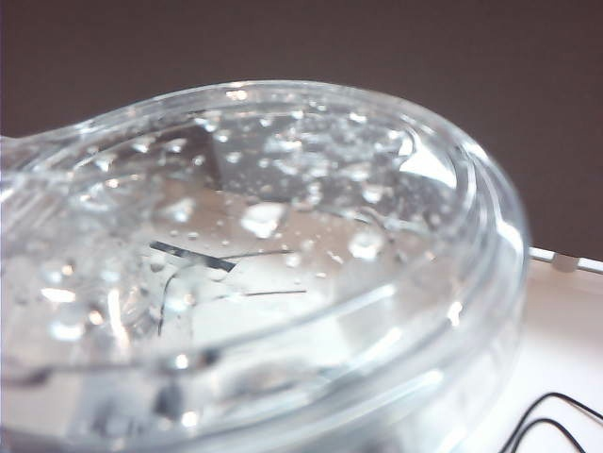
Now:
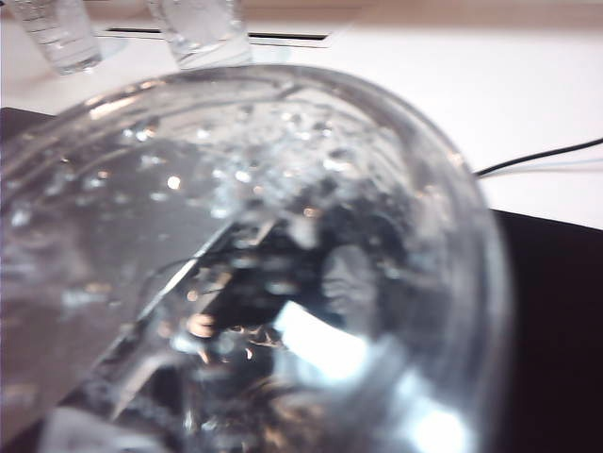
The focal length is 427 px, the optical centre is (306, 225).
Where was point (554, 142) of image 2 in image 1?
out of view
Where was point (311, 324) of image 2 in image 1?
out of view
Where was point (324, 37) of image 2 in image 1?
[231, 266]
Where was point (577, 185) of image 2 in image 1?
out of view
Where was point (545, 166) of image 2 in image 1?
out of view
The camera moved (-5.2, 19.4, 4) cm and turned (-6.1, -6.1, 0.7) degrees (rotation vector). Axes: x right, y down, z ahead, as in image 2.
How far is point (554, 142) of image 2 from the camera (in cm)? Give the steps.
Same point in image 1: out of view, so can't triangulate
Depth by eye ~ 25.6 cm
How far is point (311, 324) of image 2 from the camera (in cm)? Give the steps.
Same point in image 1: out of view, so can't triangulate
Depth by eye ~ 18.8 cm
